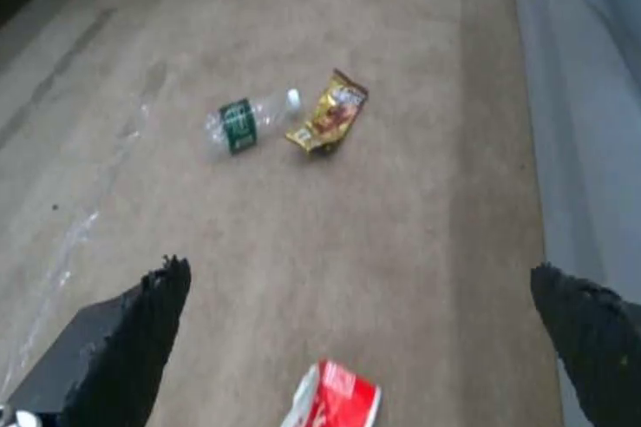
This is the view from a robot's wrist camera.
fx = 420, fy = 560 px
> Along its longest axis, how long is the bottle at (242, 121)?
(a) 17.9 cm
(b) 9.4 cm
(a)
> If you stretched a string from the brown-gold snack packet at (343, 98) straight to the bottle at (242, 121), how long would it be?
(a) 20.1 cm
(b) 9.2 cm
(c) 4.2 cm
(a)
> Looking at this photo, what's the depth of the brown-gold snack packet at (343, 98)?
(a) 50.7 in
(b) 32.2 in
(b)
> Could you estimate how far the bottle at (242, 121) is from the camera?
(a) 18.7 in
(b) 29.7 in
(b)
